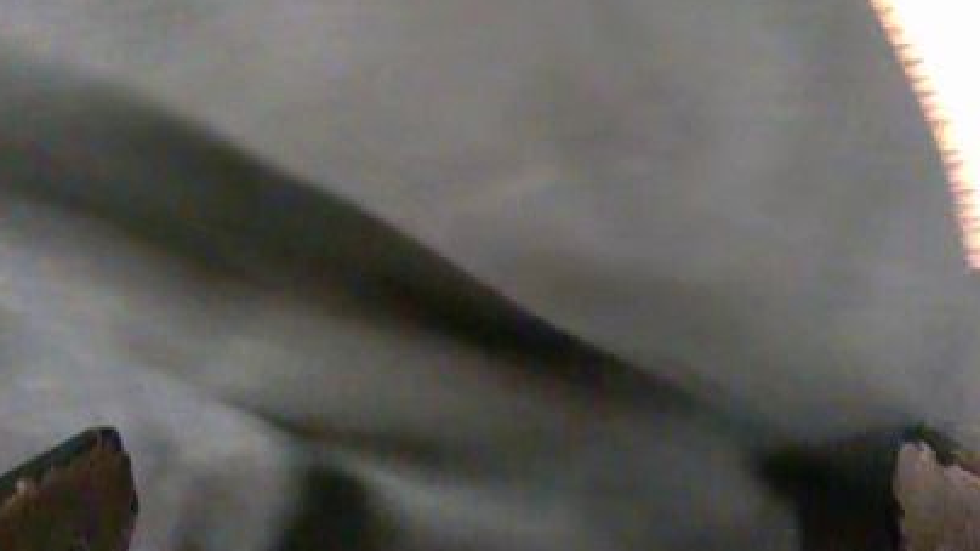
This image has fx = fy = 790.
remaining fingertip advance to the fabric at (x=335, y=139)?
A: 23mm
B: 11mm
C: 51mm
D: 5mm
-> C: 51mm
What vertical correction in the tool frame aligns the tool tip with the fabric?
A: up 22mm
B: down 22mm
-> A: up 22mm
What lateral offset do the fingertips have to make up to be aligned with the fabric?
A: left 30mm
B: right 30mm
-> A: left 30mm
